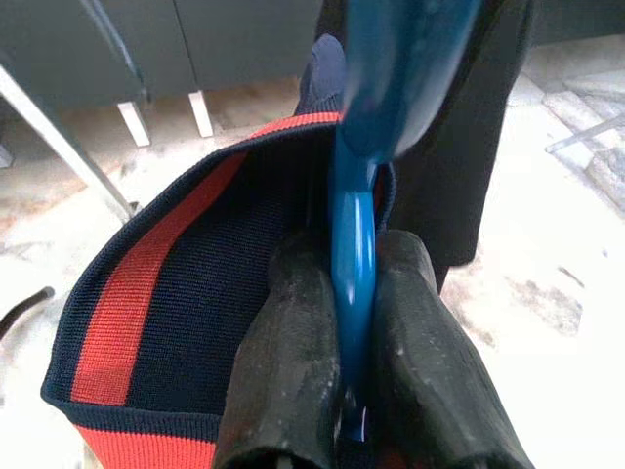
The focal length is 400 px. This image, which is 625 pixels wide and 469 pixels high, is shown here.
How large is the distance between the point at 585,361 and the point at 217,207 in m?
0.926

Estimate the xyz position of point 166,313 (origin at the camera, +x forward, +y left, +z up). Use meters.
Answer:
(0.093, 0.035, -0.019)

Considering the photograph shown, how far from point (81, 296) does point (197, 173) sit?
3.8 centimetres

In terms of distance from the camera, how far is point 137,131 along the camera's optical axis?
3.691 feet

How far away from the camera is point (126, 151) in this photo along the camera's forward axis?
116.7 cm

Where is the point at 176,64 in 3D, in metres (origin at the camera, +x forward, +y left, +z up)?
(0.912, 0.321, 0.384)

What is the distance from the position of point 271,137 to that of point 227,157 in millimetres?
12

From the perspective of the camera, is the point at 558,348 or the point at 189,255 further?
the point at 558,348

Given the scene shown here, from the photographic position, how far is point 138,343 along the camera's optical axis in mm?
91

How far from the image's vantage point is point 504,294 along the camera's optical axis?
2.878 feet

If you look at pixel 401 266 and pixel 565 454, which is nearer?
pixel 401 266

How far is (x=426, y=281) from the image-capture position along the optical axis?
70 millimetres

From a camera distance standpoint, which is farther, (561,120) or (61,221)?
(561,120)

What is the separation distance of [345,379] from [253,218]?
0.047m

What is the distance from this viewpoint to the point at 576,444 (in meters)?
0.698

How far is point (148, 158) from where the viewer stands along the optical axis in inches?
45.22

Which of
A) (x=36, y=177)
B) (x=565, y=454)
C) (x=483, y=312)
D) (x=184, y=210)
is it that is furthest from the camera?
(x=36, y=177)

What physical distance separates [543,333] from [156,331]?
2.979 ft

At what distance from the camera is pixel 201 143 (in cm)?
118.6

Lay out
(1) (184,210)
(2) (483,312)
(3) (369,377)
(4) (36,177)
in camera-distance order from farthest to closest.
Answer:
(4) (36,177) > (2) (483,312) > (1) (184,210) > (3) (369,377)

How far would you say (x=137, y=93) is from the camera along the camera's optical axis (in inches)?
37.12

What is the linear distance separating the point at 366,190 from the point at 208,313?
0.166 ft

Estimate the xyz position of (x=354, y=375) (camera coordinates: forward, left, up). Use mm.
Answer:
(69, -7, -25)
